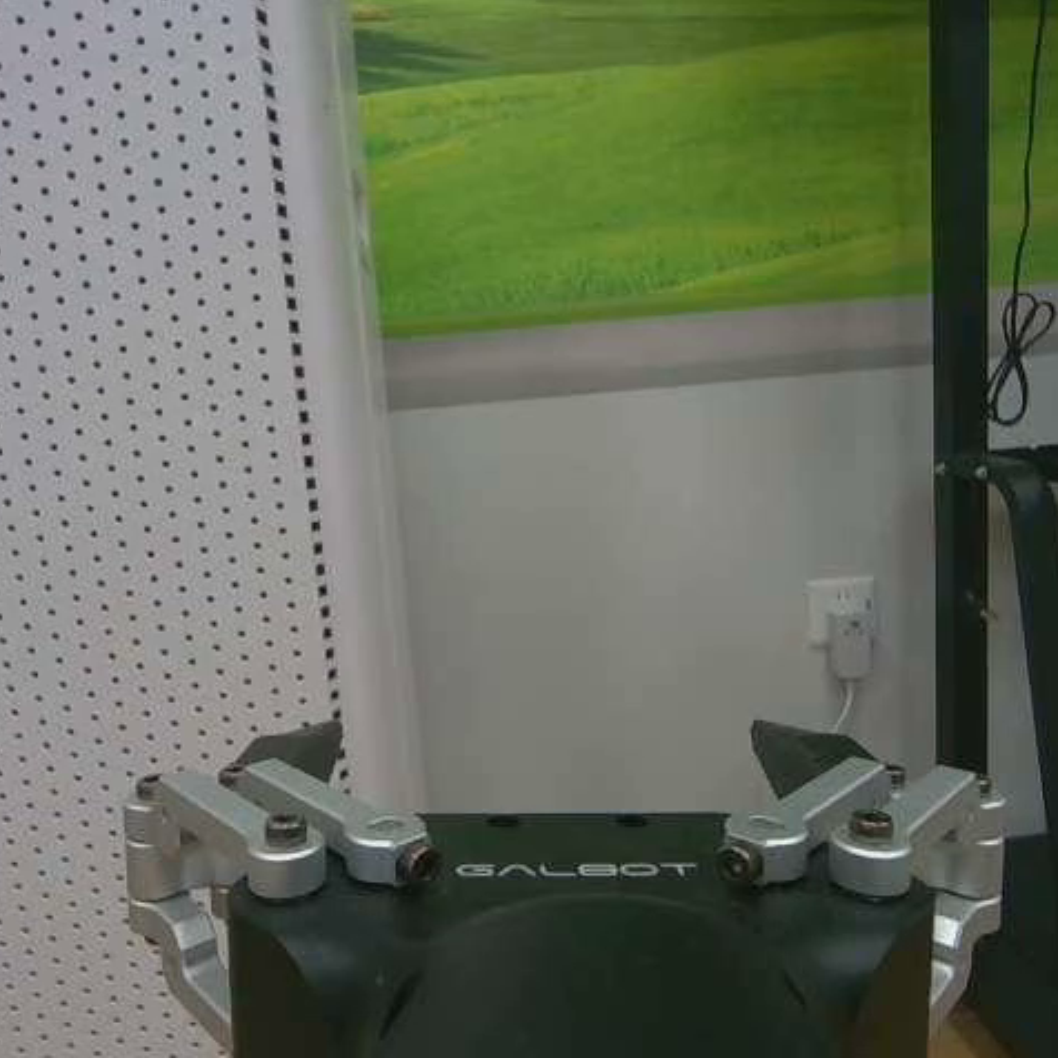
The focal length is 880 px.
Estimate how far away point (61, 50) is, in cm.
50.9
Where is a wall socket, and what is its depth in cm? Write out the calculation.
Position in the image: (843, 592)
Edges: (807, 611), (874, 611)
Size in the image = 874 - 807 = 67 px
True size: about 8.2 cm
Distance = focal length * true size / size in the image = 880 * 8.2 / 67 = 107.7 cm
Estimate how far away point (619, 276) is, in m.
1.04
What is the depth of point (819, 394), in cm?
107.0
